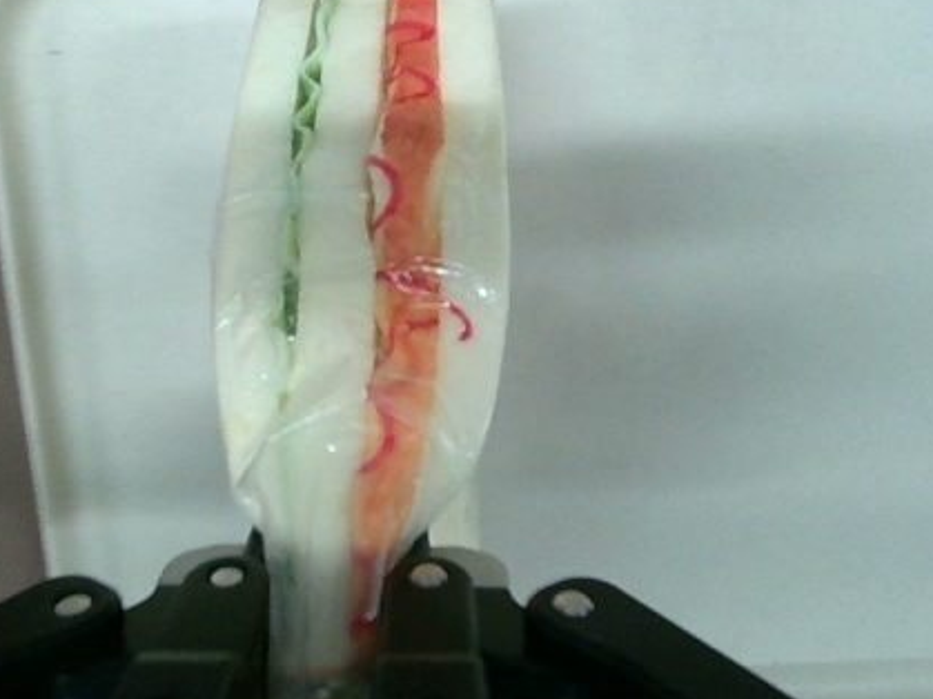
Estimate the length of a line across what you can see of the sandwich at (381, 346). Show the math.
Actual span ≈ 4.6 cm
Edge pixels: (214, 346), (504, 346)
Apparent span = 504 - 214 = 290 px
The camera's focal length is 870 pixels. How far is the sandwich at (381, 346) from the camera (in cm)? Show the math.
Distance from the camera = focal length · actual span / apparent span = 870 · 4.6 / 290 = 13.8 cm
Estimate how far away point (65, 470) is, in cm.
27.8
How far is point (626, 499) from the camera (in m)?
0.283
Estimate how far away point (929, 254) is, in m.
0.265
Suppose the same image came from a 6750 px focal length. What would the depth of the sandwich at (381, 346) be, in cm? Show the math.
Distance from the camera = focal length · actual span / apparent span = 6750 · 4.6 / 290 = 107.1 cm
